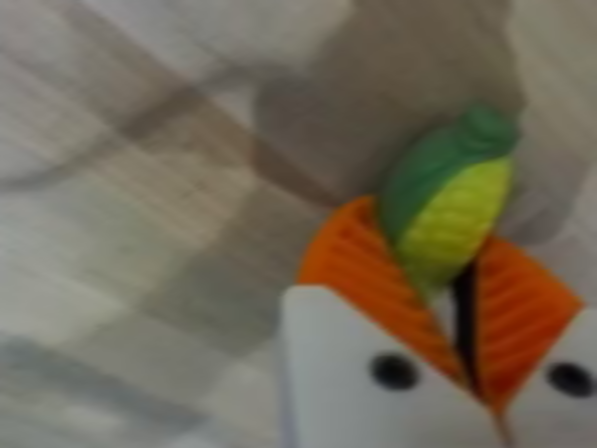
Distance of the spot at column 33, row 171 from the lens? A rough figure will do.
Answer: 18 centimeters.
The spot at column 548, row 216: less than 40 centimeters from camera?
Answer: Yes.
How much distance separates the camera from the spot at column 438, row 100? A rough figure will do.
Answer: 18 centimeters.
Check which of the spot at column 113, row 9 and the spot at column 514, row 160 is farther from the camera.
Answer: The spot at column 514, row 160.
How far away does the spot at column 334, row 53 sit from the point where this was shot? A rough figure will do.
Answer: 17 centimeters.
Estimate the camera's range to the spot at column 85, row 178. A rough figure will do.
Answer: 18 centimeters.
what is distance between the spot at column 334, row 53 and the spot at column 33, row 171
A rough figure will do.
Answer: 10 centimeters.
